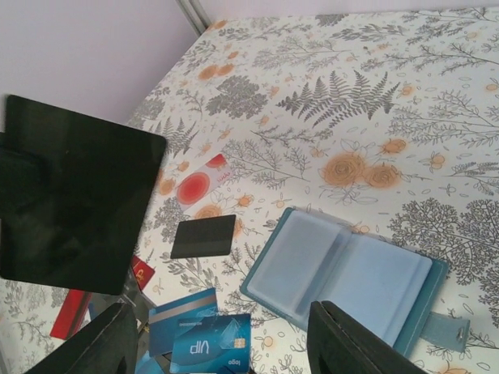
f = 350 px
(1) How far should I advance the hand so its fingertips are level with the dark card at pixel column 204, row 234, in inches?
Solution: ~12 in
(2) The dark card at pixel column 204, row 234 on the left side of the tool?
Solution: yes
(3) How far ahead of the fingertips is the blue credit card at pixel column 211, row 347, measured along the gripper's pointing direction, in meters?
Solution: ~0.17 m
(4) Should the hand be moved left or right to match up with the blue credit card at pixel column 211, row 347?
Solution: left
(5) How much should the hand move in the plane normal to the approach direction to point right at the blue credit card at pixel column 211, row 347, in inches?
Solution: left: 1 in, then down: 8 in
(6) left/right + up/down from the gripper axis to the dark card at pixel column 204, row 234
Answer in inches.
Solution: left: 1 in, then down: 6 in
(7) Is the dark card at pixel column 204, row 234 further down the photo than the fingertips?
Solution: no
